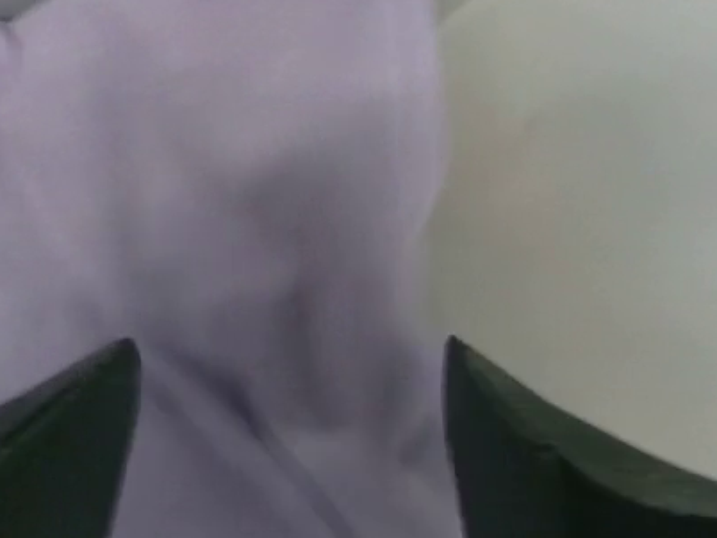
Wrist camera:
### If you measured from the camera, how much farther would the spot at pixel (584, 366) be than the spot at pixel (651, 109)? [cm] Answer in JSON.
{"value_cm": 5.2}

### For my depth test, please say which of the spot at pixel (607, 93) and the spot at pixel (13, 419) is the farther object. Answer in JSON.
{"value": "spot at pixel (607, 93)"}

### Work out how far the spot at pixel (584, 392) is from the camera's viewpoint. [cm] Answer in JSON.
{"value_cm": 32.3}

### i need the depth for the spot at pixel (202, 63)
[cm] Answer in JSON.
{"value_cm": 19.7}

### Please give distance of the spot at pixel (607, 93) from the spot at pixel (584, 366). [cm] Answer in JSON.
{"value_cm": 11.9}

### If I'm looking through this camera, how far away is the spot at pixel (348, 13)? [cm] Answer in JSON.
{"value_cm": 20.7}

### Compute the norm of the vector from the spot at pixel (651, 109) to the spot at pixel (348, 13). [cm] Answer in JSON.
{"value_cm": 12.8}

